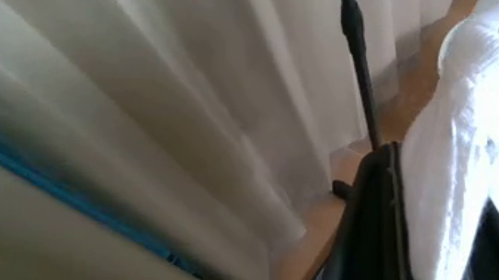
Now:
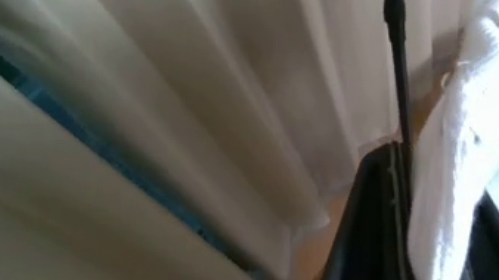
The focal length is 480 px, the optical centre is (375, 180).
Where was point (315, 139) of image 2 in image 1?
[284, 152]
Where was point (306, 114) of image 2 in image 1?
[272, 128]
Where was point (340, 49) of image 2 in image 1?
[302, 60]
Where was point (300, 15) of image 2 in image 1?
[258, 31]
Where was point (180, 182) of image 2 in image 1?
[147, 211]
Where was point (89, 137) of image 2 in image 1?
[45, 177]
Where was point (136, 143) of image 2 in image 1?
[96, 178]
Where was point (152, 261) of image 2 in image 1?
out of view
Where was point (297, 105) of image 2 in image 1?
[262, 120]
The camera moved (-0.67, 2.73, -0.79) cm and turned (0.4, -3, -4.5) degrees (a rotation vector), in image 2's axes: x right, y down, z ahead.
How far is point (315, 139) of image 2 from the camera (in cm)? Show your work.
Same point in image 1: (284, 152)
Lens distortion: small
Corrected for the turn = (284, 152) rotated by (-0.4, 3, 4.5) degrees = (312, 150)
Disparity in y = 150 - 139 = 11 px
Pixels from centre = 150 - 180 = -30 px
Depth = (focal length · move down - pixels from centre · move ahead) / disparity = (480 · 2.73 - (-30) · (-0.79)) / 11 = (1310.4 - 23.7) / 11 = 1286.7 / 11 = 117.0 cm
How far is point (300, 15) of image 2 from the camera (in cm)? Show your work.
Same point in image 1: (258, 31)
Lens distortion: small
Corrected for the turn = (258, 31) rotated by (-0.4, 3, 4.5) degrees = (296, 29)
Disparity in y = 29 - 15 = 14 px
Pixels from centre = 29 - 180 = -151 px
Depth = (focal length · move down - pixels from centre · move ahead) / disparity = (480 · 2.73 - (-151) · (-0.79)) / 14 = (1310.4 - 119.29) / 14 = 1191.11 / 14 = 85.1 cm
